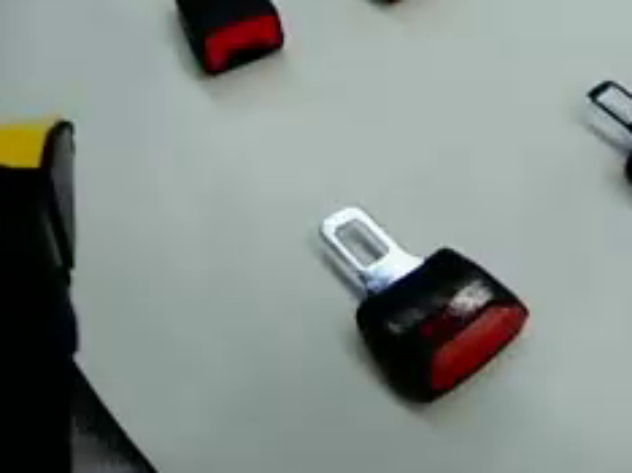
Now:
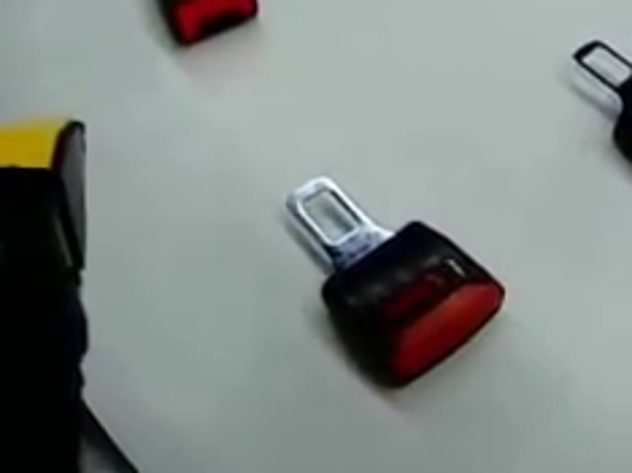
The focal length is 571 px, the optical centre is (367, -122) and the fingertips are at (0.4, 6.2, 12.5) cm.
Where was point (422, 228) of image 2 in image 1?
[451, 254]
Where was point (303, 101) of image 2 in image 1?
[331, 133]
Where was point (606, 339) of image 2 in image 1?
[618, 356]
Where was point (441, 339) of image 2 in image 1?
[470, 357]
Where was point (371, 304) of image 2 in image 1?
[406, 326]
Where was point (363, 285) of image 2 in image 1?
[397, 308]
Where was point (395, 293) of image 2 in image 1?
[429, 315]
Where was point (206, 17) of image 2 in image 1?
[233, 48]
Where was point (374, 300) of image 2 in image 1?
[409, 322]
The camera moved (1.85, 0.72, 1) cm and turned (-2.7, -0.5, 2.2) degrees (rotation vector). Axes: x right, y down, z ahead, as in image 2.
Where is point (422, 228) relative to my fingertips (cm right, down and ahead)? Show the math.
Same point in image 1: (451, 254)
Lens distortion: too large to triangulate
Estimated depth ≈ 16.9 cm
Right of the camera ≈ 1.9 cm
Down from the camera ≈ 12.0 cm
From the fingertips = (right, down, depth) - fingertips = (1.9, 12.0, 16.9) - (0.4, 6.2, 12.5) = (1.5, 5.8, 4.4) cm
Would closing now pinch that exact spot? no
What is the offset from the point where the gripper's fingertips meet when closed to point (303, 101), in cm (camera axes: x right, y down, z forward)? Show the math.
Same point in image 1: (331, 133)
Lens distortion: large, but it has little effect on this depth
Corrected for the turn = (331, 133) rotated by (2.7, 0.5, -2.2) degrees = (346, 102)
Shift in x = 346 - 303 = 43 px
Pixels from centre = 346 - 367 = -21 px
Depth = (focal length · move right - pixels from centre · move ahead) / shift = (571 · 1.85 - (-21) · 1) / 43 = (1056.35 - (-21)) / 43 = 1077.35 / 43 = 25.1 cm
Right of the camera ≈ -3.0 cm
Down from the camera ≈ 10.4 cm
From the fingertips = (right, down, depth) - fingertips = (-3.0, 10.4, 25.1) - (0.4, 6.2, 12.5) = (-3.4, 4.2, 12.6) cm
Would closing now pinch that exact spot? no
